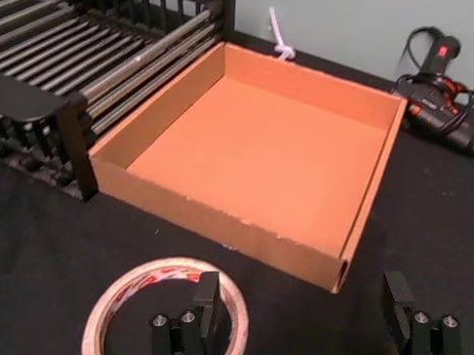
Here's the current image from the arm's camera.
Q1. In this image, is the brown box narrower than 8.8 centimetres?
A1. Nope.

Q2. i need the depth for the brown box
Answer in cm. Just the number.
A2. 36.2

